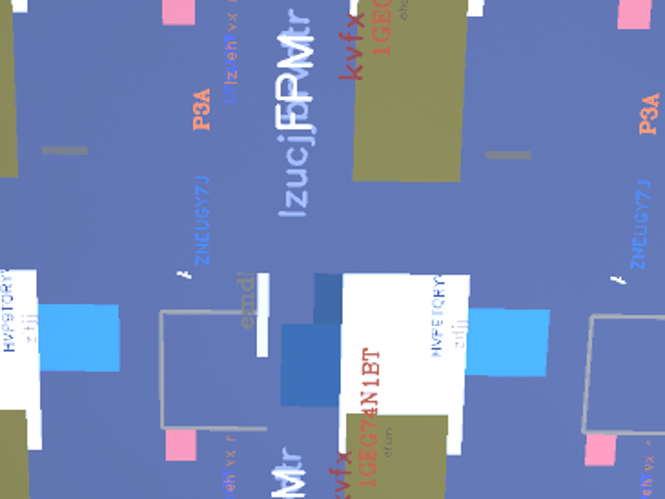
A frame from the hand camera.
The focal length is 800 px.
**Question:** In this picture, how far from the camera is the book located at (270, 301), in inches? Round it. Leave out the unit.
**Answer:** 5

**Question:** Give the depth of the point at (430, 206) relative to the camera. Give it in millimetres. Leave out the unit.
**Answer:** 132

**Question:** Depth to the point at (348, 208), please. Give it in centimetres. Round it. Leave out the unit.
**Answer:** 13

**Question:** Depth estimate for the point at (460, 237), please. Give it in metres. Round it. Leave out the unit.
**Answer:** 0.13

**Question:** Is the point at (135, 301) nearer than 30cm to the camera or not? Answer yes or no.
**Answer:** Yes

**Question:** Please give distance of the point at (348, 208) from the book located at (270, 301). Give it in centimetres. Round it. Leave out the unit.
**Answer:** 2

